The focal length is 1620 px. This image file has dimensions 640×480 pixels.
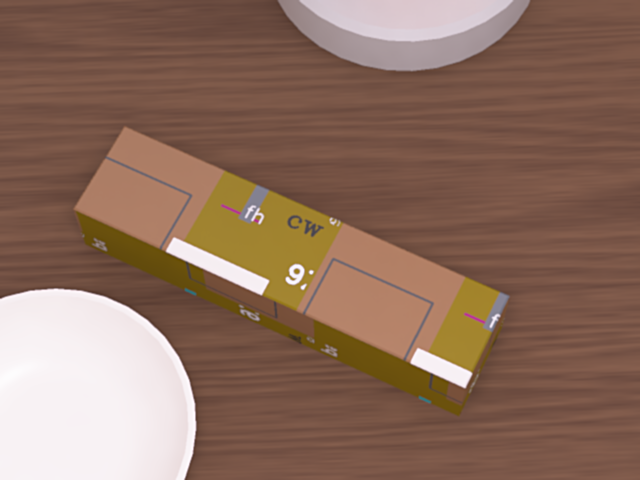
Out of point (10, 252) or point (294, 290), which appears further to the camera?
point (10, 252)

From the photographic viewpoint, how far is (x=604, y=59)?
793 mm

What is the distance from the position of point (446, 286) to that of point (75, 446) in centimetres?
17.7

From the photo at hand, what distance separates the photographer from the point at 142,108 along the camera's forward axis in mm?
784

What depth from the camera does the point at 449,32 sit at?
2.502 feet

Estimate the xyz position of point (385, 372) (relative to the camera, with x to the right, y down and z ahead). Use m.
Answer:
(0.029, 0.058, 0.711)

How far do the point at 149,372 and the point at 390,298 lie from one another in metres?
0.111

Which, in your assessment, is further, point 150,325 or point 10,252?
point 10,252

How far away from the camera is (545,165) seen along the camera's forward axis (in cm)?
76.9

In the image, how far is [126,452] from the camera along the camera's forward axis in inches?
27.85

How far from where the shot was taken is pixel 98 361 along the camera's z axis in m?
0.722

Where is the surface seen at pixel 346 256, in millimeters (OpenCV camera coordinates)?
(12, 7, 707)

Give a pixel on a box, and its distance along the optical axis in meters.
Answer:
(292, 269), 0.704 meters

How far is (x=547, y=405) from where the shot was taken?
718mm

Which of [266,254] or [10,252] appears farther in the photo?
[10,252]

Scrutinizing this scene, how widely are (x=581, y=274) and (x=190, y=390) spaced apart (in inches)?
7.47

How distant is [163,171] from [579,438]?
0.220 meters

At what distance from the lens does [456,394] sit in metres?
0.693
